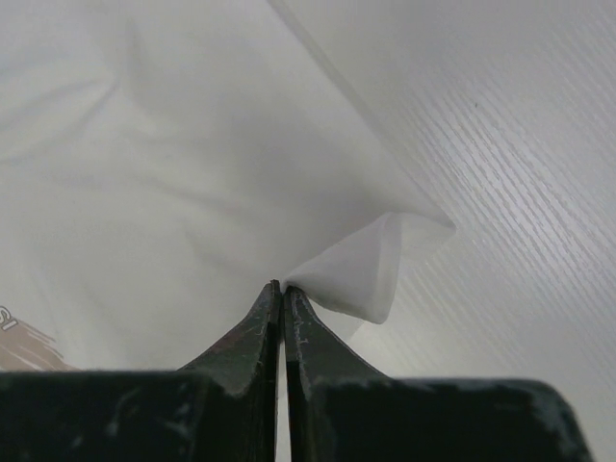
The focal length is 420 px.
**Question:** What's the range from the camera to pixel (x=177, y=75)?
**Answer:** 0.206 metres

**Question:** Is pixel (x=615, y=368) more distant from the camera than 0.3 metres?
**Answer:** no

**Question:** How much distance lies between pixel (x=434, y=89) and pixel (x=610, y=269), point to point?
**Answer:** 0.113 metres

